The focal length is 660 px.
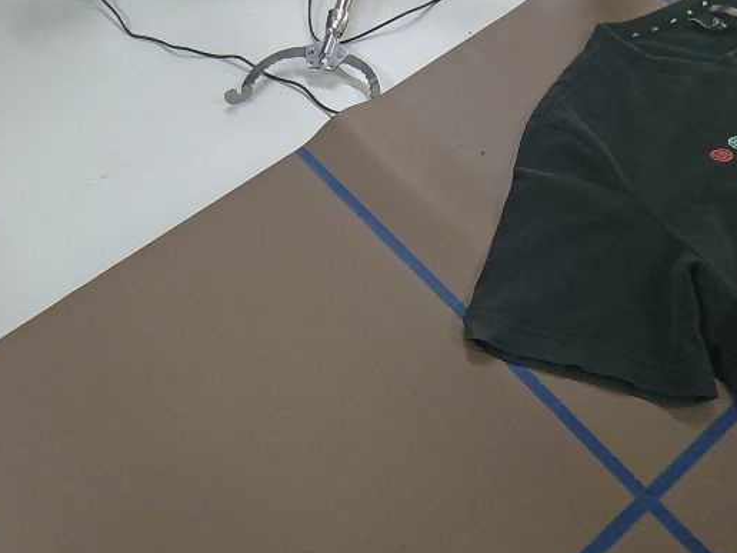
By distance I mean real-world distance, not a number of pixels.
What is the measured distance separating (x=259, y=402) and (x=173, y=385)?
0.068m

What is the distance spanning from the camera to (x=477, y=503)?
442 millimetres

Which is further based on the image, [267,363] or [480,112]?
[480,112]

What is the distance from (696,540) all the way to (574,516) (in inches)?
2.97

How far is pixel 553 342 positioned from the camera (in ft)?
1.615

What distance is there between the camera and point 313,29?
2.750 feet

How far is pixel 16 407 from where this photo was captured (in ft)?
1.645

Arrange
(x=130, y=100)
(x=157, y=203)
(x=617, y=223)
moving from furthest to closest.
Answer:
(x=130, y=100)
(x=157, y=203)
(x=617, y=223)

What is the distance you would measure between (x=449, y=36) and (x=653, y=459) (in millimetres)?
569

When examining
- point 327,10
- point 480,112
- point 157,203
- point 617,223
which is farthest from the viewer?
point 327,10

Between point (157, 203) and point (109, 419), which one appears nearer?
point (109, 419)

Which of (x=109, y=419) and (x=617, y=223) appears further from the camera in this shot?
(x=617, y=223)

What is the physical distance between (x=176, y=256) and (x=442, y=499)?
0.952ft

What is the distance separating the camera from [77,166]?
29.60 inches

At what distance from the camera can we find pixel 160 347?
0.516 meters

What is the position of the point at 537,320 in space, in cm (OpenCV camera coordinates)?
(12.8, 3.3, 50.1)

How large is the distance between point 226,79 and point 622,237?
509 mm

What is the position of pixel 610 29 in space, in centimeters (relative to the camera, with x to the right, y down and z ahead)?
(23.6, -24.2, 64.6)

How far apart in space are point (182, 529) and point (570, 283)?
0.333 m

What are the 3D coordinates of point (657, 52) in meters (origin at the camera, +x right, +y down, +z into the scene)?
(0.275, -0.213, 0.628)

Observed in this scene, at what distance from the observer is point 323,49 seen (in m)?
0.786

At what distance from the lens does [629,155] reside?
0.571 m

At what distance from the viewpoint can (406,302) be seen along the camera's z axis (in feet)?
1.710
